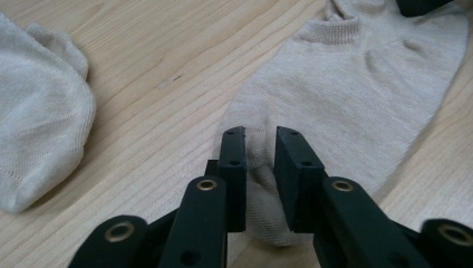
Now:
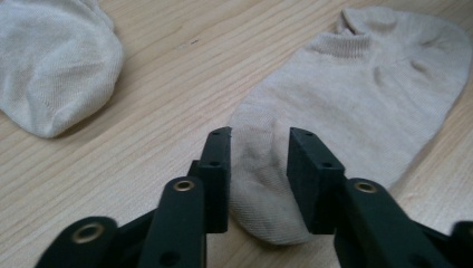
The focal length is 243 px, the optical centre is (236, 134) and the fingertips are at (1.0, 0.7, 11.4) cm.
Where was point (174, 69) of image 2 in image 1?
[154, 115]
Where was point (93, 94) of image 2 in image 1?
[64, 154]
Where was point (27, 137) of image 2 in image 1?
out of view
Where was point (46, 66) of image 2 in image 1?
[7, 129]
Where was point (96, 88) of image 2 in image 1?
[67, 147]
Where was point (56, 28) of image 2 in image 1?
[18, 81]
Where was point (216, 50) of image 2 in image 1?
[202, 88]
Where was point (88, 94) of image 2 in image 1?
[59, 154]
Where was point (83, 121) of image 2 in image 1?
[54, 185]
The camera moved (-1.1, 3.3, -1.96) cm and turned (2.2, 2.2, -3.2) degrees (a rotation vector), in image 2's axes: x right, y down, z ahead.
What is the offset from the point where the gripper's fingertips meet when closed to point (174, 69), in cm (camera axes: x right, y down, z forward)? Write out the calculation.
In image 1: (154, 115)
Lens distortion: small
Without the rotation = (154, 115) rotated by (-2.2, -2.2, 3.2) degrees = (145, 119)
Parallax in y = 119 - 69 = 50 px
Pixels from centre = 119 - 134 = -15 px
Depth = (focal length × move down - pixels from centre × move ahead) / parallax = (243 × 3.3 - (-15) × (-1.96)) / 50 = (801.9 - 29.4) / 50 = 772.5 / 50 = 15.4 cm
Right of the camera = (x - centre x) × depth / focal length = (174 - 236) × 15.4 / 243 = -3.9 cm
Down from the camera = (y - centre y) × depth / focal length = (69 - 134) × 15.4 / 243 = -4.1 cm
Offset = (right, down, depth) - fingertips = (-3.9, -4.1, 15.4) - (1.0, 0.7, 11.4) = (-4.9, -4.8, 4.0) cm
Is that point where the fingertips would close? no
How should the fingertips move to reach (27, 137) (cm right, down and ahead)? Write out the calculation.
In image 1: out of view, so can't triangulate
Estimated depth ≈ 13.1 cm
Right of the camera = (x - centre x) × depth / focal length = (27 - 236) × 13.1 / 243 = -11.3 cm
Down from the camera = (y - centre y) × depth / focal length = (137 - 134) × 13.1 / 243 = 0.2 cm
Offset = (right, down, depth) - fingertips = (-11.3, 0.2, 13.1) - (1.0, 0.7, 11.4) = (-12.3, -0.5, 1.7) cm
Is that point where the fingertips would close? no
